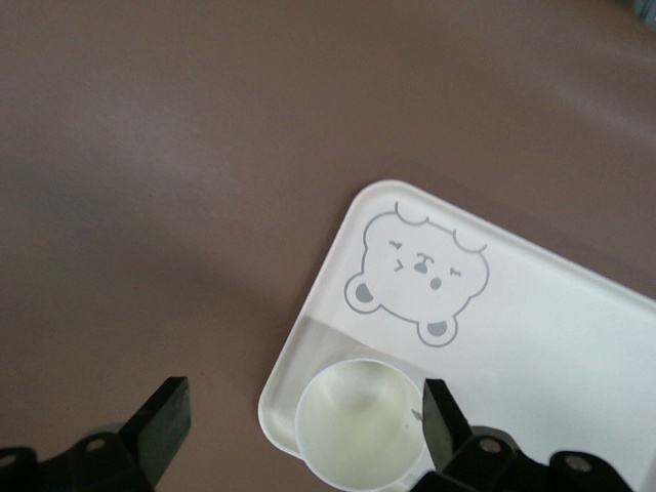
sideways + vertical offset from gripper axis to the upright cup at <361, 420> Right: 1.3 in; down: 3.1 in.
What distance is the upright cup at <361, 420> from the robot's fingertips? About 6.2 in.
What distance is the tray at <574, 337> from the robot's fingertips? About 9.7 in.
